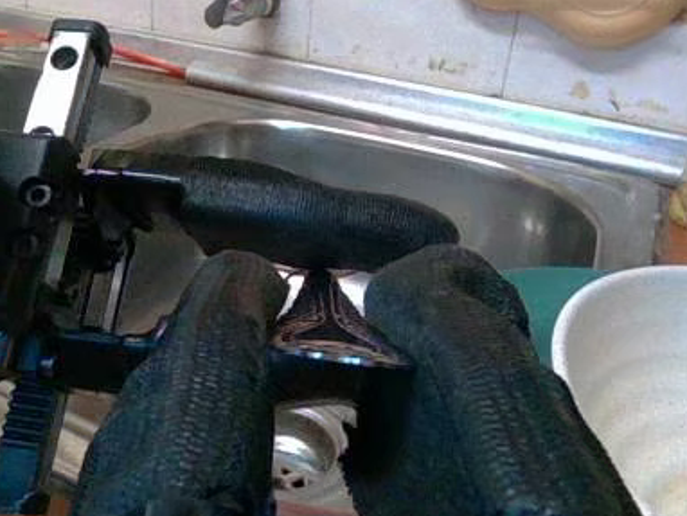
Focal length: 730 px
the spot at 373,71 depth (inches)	26.6
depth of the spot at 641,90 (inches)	23.3
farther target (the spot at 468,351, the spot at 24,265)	spot at 24,265
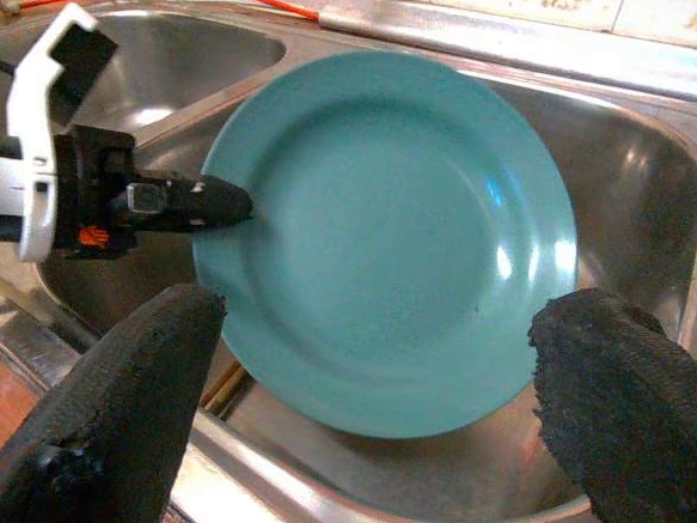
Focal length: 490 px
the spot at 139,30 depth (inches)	25.1
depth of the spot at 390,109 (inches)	11.9
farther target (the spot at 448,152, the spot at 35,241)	spot at 448,152
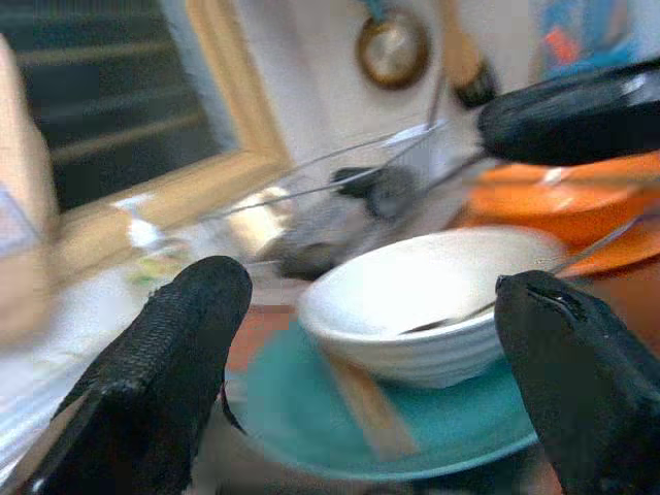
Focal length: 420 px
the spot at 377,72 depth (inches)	31.1
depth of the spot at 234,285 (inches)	3.7
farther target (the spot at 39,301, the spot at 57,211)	spot at 57,211
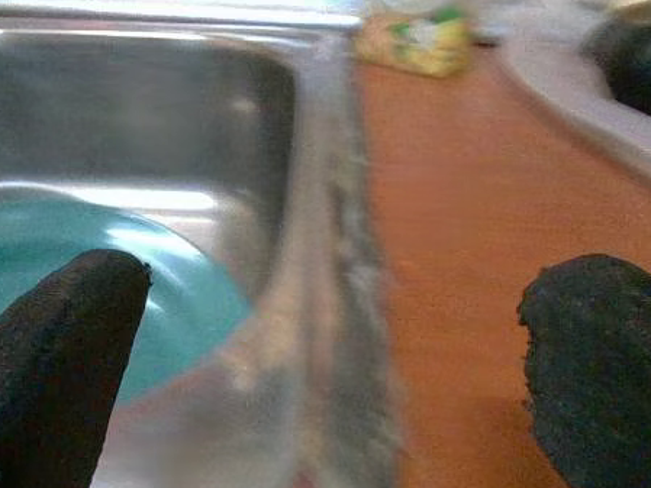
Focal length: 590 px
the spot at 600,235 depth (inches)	9.4
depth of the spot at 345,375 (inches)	6.1
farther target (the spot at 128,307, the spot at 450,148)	spot at 450,148
